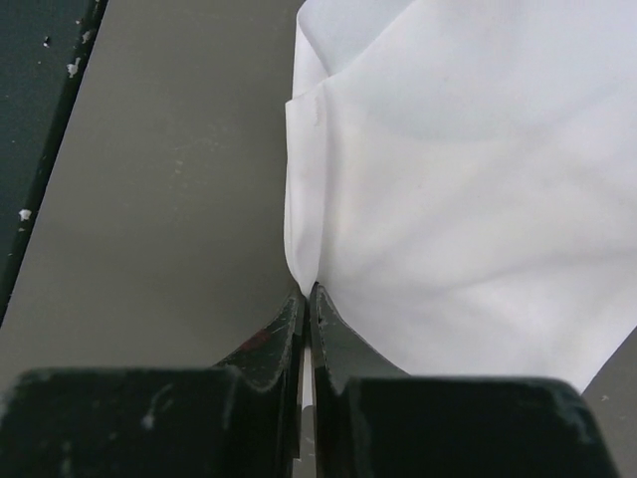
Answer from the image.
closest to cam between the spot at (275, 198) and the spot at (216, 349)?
Looks like the spot at (275, 198).
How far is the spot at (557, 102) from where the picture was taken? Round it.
The spot at (557, 102) sits about 5 inches away.
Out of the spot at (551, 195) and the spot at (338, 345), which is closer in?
That would be the spot at (338, 345).
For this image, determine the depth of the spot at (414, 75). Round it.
It's roughly 5 inches from the lens.
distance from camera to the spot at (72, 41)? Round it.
4 inches.
